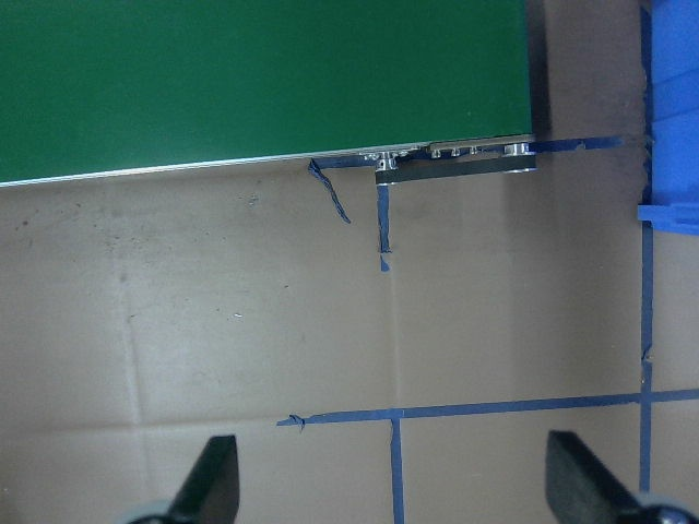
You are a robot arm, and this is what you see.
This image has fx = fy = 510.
> What's the camera's distance to the point at (587, 497) (millimetres)?
119 millimetres.
> From this vantage point, how far off is the point at (318, 246) (millimetres)?
467 millimetres.
> What's the 3D distance the point at (587, 497) to the point at (71, 484) (millimetres)?
531 millimetres.
> Which lies at a shorter distance from the camera: the point at (530, 154) or the point at (446, 226)?
The point at (530, 154).
